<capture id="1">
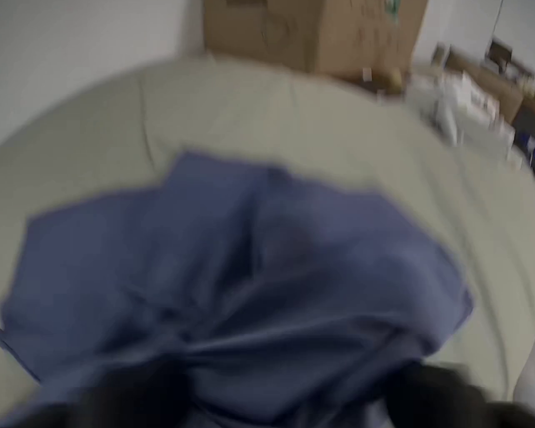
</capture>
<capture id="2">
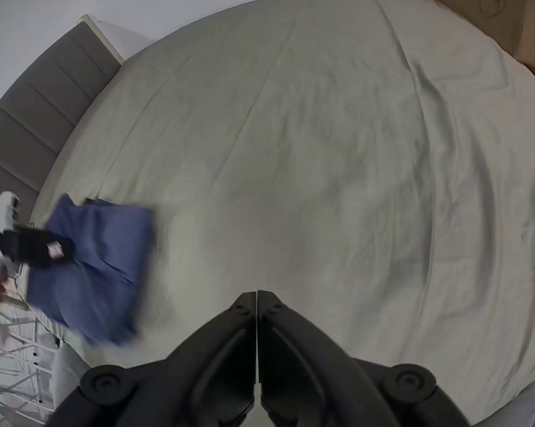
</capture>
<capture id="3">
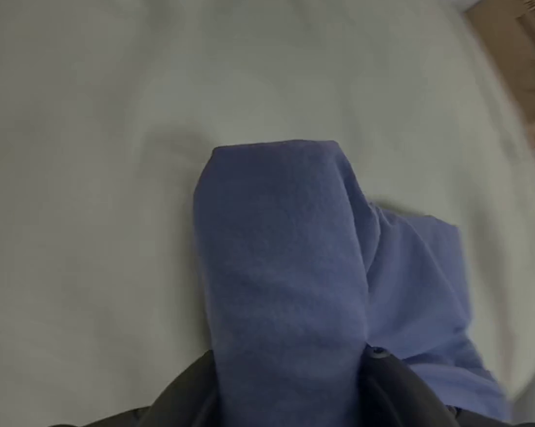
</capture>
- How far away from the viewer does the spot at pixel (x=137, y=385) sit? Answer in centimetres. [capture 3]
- 9.5cm.
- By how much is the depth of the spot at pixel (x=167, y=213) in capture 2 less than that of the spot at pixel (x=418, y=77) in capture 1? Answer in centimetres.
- 20.0cm.
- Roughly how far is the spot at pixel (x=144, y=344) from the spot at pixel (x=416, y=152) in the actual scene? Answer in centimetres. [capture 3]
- 23.9cm.
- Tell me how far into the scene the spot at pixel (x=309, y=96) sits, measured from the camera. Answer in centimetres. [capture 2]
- 25.5cm.
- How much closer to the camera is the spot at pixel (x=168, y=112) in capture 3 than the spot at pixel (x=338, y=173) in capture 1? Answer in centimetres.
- 10.5cm.
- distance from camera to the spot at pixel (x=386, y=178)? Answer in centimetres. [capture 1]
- 23.8cm.
